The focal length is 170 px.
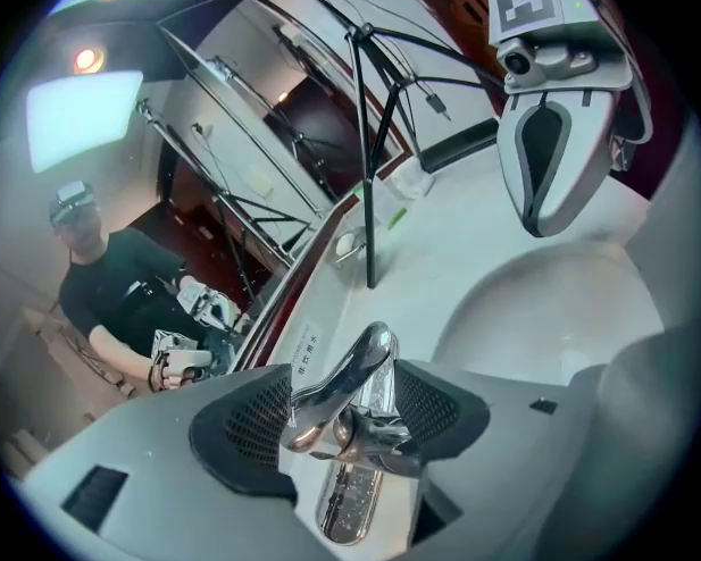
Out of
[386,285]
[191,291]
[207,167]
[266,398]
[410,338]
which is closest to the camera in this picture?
[266,398]

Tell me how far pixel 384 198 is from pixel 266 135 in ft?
2.04

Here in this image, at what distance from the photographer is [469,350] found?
0.17 m

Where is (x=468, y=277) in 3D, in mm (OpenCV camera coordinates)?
(170, -4, 220)

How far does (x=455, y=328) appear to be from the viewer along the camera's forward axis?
0.630 feet

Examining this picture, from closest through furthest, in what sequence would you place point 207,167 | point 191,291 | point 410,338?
point 410,338 → point 191,291 → point 207,167

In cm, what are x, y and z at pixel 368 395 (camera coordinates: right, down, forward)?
(2.3, 14.2, 18.7)

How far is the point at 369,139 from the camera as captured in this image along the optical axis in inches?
9.08

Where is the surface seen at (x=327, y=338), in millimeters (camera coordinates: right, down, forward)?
(-39, 100, 283)

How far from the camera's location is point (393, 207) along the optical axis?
470 mm

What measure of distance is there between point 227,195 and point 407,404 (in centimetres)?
67.9

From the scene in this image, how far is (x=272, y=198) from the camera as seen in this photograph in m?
0.74

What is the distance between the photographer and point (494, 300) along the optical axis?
18.4 cm

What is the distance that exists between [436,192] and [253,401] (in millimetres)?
588

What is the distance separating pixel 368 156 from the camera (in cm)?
24.0

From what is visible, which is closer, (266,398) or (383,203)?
(266,398)

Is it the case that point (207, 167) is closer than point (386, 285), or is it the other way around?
point (386, 285)

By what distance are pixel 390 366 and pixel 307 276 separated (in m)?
0.19

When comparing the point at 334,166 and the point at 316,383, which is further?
the point at 334,166

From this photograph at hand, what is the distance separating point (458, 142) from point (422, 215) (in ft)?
1.24

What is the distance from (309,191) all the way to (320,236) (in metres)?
0.50

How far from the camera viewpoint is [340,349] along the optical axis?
0.28 meters

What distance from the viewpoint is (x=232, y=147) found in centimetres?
58.4
